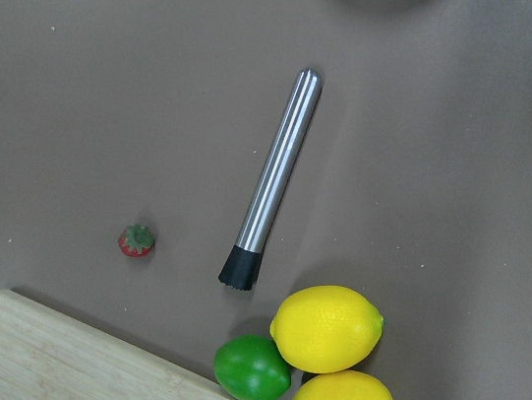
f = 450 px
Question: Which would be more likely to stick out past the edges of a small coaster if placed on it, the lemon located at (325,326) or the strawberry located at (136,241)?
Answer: the lemon

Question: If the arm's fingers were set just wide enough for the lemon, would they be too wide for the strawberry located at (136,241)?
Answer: yes

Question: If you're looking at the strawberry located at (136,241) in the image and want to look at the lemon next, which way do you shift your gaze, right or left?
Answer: right

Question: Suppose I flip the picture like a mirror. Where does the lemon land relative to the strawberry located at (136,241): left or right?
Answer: left

